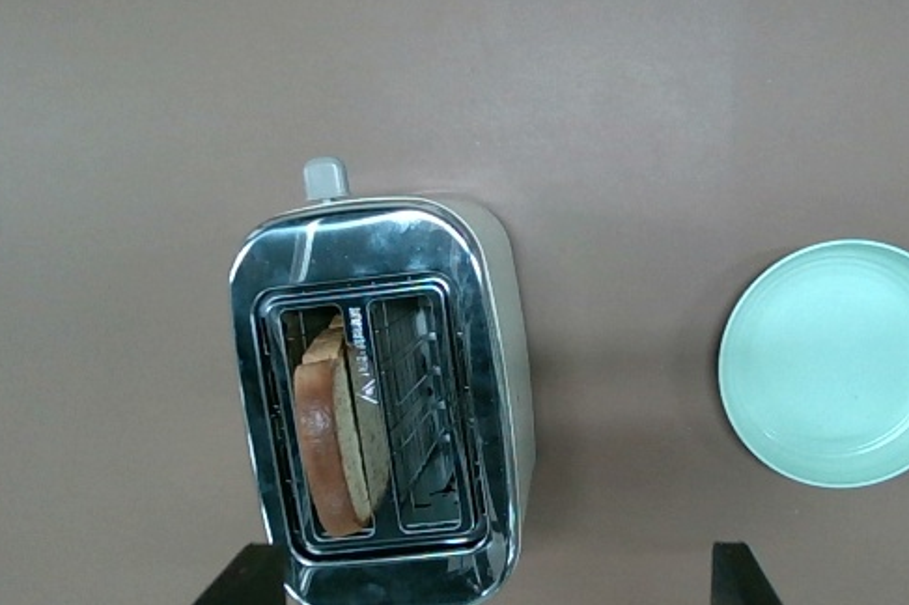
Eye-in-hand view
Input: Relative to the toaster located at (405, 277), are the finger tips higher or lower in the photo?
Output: lower
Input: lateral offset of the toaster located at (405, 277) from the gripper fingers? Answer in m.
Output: 0.069 to the left
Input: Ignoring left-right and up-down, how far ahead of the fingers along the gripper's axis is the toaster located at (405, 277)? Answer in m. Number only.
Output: 0.244
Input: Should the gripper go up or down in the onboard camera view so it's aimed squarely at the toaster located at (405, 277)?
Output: up
